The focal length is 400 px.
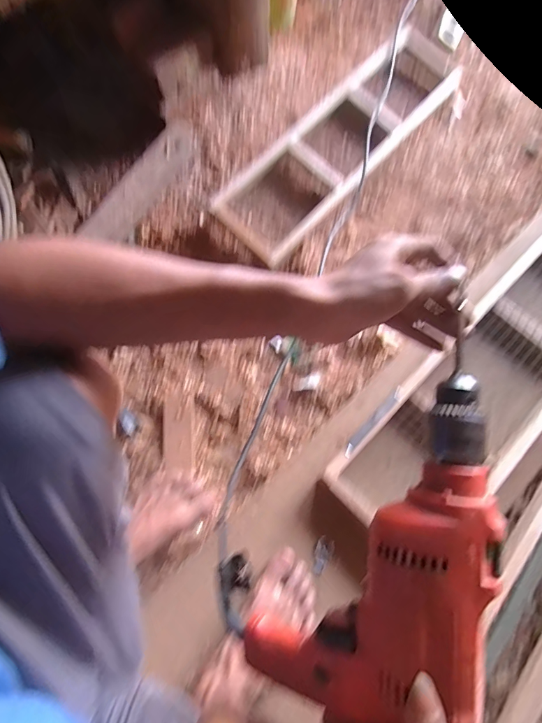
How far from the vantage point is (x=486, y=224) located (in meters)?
0.820

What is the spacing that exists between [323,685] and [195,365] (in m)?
0.504

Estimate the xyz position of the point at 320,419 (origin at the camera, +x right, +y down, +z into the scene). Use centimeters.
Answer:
(8.3, 9.7, 67.4)

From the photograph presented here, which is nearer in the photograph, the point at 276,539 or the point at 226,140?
the point at 276,539

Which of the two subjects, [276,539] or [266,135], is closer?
[276,539]

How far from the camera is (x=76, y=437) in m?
0.257

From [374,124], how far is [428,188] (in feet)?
0.568

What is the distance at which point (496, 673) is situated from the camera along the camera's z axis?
0.563m

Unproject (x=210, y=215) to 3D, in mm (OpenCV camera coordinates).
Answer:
(-115, -278, 769)

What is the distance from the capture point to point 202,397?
2.250ft

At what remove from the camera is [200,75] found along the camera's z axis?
782 mm

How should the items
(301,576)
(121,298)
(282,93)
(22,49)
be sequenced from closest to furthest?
(121,298)
(301,576)
(22,49)
(282,93)

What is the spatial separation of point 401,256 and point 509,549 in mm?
468

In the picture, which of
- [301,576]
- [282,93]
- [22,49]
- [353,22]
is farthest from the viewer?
[353,22]

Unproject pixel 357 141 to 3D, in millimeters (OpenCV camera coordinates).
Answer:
(179, -455, 838)

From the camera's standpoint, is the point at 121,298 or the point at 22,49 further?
the point at 22,49

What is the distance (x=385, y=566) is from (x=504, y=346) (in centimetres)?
53.7

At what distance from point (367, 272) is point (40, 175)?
730 millimetres

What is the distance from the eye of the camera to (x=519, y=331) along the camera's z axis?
0.682 m

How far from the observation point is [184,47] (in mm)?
752

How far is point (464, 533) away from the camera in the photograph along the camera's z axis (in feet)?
0.847

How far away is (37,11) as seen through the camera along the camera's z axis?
707 millimetres

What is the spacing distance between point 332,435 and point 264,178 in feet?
1.687
